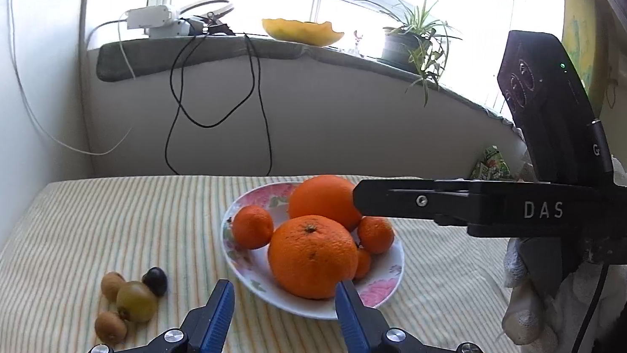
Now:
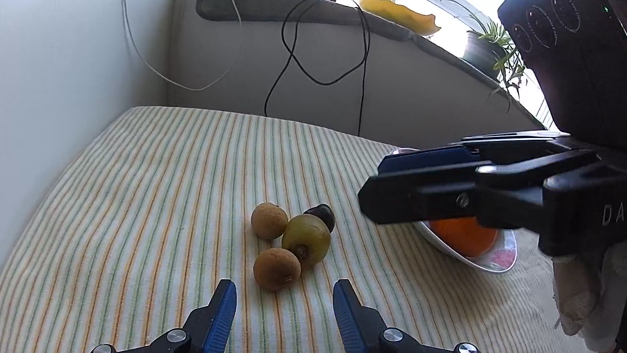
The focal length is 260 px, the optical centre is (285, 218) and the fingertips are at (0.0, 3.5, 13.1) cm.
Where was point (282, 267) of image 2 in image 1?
[106, 328]
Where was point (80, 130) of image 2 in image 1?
[5, 216]
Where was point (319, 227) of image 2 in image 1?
[143, 292]
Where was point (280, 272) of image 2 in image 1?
[105, 332]
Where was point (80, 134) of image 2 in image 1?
[6, 219]
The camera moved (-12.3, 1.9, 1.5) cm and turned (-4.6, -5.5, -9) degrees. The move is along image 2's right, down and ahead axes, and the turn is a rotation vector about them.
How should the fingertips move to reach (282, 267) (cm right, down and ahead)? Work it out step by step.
Same point in image 1: (106, 328)
Lens distortion: too large to triangulate
Estimated depth ≈ 14.5 cm
Right of the camera = (x - centre x) · depth / focal length = (282 - 285) · 14.5 / 260 = -0.2 cm
Down from the camera = (y - centre y) · depth / focal length = (267 - 218) · 14.5 / 260 = 2.7 cm
From the fingertips = (right, down, depth) - fingertips = (-0.2, 2.7, 14.5) - (0.0, 3.5, 13.1) = (-0.2, -0.8, 1.4) cm
Between the fingers? no
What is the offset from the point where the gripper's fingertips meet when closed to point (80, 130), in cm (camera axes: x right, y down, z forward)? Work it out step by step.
Same point in image 1: (5, 216)
Lens distortion: large, but it mostly cancels out here
Without the rotation = (5, 216) rotated by (4.6, 5.5, 9) degrees = (56, 158)
Disparity in y = 158 - 130 = 28 px
Pixels from centre = 158 - 218 = -60 px
Depth = (focal length · move down - pixels from centre · move ahead) / disparity = (260 · 1.9 - (-60) · 1.5) / 28 = (494 - (-90)) / 28 = 584 / 28 = 20.9 cm
Right of the camera ≈ -22.8 cm
Down from the camera ≈ -9.8 cm
From the fingertips = (right, down, depth) - fingertips = (-22.8, -9.8, 20.9) - (0.0, 3.5, 13.1) = (-22.8, -13.3, 7.8) cm
Between the fingers? no
